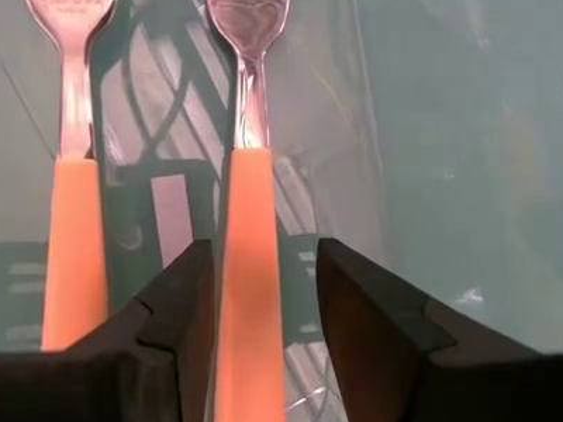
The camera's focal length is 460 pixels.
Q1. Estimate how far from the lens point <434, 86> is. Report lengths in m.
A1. 0.146 metres from the camera.

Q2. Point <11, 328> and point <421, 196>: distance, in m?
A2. ~0.122 metres

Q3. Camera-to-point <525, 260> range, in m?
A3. Around 0.153 metres.

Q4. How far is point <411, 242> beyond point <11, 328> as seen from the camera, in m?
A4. Something like 0.030 metres.

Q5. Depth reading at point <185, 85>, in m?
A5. The camera is 0.123 metres from point <185, 85>.

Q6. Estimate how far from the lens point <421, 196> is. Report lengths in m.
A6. I'd say 0.144 metres.

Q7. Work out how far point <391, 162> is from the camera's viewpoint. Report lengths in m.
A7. Approximately 0.142 metres.

